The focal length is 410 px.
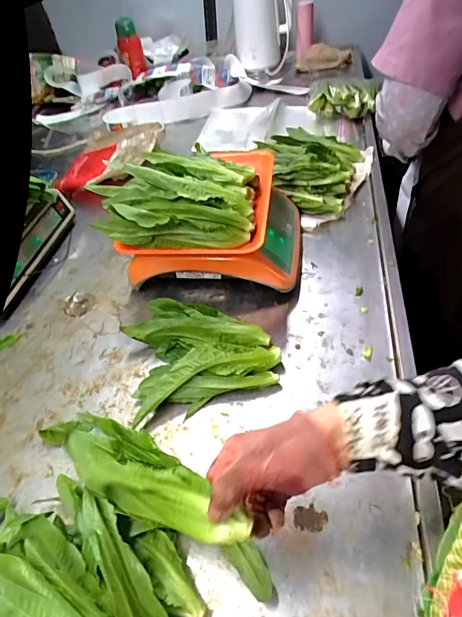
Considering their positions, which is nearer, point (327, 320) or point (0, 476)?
point (0, 476)

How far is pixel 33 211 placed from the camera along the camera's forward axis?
71.9 cm

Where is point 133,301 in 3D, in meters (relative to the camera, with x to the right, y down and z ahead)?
(-0.171, -0.012, 0.711)

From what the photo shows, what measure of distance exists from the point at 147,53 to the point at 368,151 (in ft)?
2.87

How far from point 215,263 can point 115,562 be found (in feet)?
1.36

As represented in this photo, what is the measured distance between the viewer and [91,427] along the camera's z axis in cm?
55.1

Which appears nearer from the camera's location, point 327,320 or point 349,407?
point 349,407

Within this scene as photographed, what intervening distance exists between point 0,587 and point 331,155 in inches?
32.49

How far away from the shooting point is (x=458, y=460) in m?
0.33

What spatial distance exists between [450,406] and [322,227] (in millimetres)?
517

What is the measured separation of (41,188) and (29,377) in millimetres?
332

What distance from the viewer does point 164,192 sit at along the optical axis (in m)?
0.57

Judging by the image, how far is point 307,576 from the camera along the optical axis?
16.36 inches

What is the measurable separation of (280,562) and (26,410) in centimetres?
40.4

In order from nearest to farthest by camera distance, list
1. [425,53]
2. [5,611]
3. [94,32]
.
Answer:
[5,611] → [425,53] → [94,32]

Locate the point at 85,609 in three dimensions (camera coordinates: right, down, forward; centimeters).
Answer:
(-12.6, 26.0, 35.1)

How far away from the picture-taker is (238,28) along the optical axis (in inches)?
49.99

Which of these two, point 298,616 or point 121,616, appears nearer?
point 121,616

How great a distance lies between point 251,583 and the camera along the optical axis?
1.344ft

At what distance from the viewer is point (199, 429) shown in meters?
0.54

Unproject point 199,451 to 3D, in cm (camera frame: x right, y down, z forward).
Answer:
(-4.0, 18.3, 51.8)

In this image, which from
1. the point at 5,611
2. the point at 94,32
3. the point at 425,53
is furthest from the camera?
the point at 94,32

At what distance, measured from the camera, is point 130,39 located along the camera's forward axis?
1.22 metres
